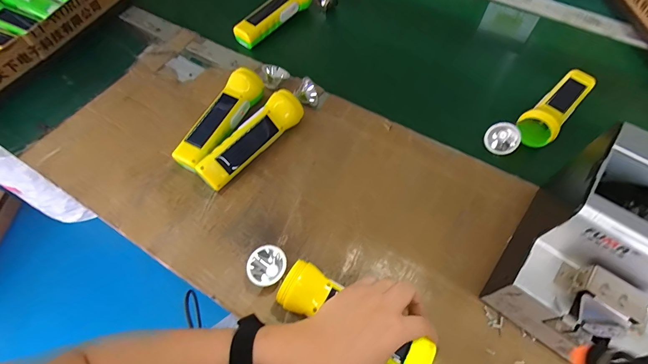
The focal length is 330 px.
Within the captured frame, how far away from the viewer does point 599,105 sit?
2.247 feet

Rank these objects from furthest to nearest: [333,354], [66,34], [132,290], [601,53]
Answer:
[132,290] → [601,53] → [66,34] → [333,354]

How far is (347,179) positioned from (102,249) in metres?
1.221

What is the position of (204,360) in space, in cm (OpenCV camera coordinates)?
(-11.3, 16.8, 30.7)

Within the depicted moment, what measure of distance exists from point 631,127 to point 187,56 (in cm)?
61.0

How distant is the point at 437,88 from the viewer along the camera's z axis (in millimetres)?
901

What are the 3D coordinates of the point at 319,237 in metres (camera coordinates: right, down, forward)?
(-0.006, 0.069, 0.407)

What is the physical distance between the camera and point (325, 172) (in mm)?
449

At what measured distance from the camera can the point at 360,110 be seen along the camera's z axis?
505 millimetres

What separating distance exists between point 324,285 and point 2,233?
4.480 ft

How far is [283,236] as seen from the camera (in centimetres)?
40.5

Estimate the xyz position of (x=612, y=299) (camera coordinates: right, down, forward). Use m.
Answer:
(0.239, 0.097, 0.271)

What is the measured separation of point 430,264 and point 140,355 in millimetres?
315

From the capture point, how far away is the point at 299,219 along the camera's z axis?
1.368 feet

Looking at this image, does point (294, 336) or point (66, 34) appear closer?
point (294, 336)

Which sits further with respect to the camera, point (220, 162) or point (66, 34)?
point (66, 34)

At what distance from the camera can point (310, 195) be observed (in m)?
0.434

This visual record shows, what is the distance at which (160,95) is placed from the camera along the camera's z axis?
20.15 inches

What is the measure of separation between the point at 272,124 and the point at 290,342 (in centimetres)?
27.2

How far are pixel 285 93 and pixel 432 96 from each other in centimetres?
58.3

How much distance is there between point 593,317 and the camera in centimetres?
27.9

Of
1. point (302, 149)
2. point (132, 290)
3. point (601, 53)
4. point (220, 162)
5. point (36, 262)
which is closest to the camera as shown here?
point (220, 162)
